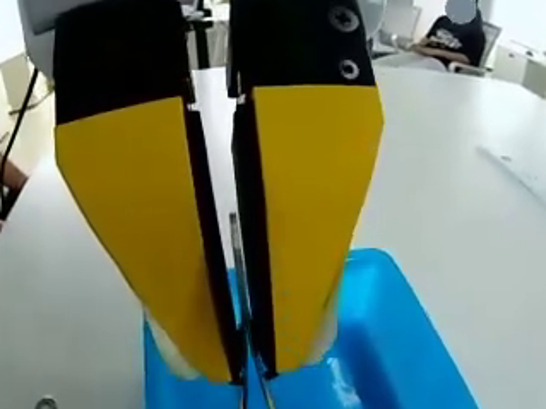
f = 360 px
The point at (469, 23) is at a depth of 185.9cm.
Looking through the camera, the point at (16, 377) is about 16.0cm away.
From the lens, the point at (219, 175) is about 34.5cm away.
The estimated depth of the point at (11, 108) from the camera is 315.2cm.
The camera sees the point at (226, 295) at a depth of 5.6cm.
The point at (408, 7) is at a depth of 297.0cm.
